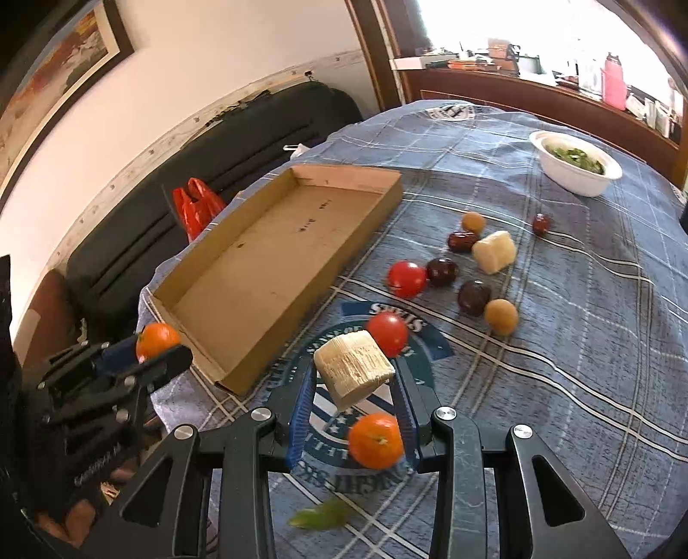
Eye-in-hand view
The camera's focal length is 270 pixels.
Q: If fog creeps into the image from the bottom edge, which of the pale cut block at pixel (352, 365) or the green leaf is swallowed first?
A: The green leaf
Q: After rotating the image 180 degrees, would the green leaf be shown higher than the pale cut block at pixel (352, 365)?
A: Yes
